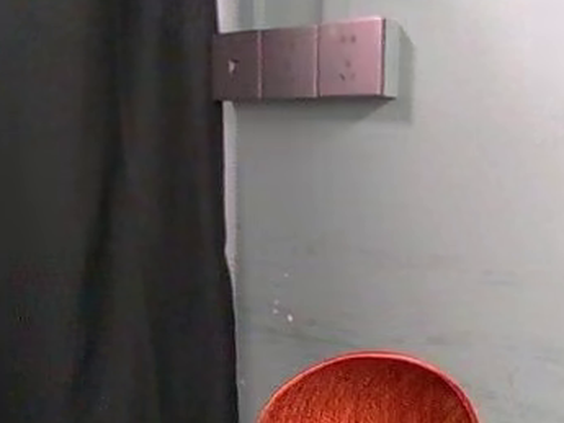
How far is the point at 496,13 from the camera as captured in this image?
0.66m

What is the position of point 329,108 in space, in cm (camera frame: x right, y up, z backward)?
(5.9, 12.6, -79.3)

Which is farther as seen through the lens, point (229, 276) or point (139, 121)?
point (229, 276)

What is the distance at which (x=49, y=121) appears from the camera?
776 millimetres

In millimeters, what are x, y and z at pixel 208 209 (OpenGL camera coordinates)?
(-97, 2, -874)

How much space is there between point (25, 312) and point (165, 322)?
180 millimetres

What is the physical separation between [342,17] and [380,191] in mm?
212

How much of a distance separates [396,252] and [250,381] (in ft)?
1.03

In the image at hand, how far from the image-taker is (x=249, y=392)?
925 millimetres

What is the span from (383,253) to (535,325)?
0.19 metres

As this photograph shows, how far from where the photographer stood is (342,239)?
2.630 feet

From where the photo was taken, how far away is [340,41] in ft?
2.39

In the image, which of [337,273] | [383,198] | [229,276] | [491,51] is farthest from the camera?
[229,276]

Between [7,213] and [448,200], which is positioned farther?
[7,213]

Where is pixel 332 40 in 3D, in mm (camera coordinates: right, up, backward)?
(59, 195, -734)

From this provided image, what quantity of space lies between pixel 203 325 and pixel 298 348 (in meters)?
0.13

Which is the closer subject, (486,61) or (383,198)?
(486,61)

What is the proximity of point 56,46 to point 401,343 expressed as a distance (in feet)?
1.76

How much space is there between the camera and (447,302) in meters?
0.72

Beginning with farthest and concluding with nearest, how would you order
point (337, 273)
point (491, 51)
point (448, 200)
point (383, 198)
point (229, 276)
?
point (229, 276) → point (337, 273) → point (383, 198) → point (448, 200) → point (491, 51)

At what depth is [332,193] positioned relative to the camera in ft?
2.64

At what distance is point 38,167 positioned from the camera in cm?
77.7

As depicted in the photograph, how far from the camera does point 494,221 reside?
0.68 metres
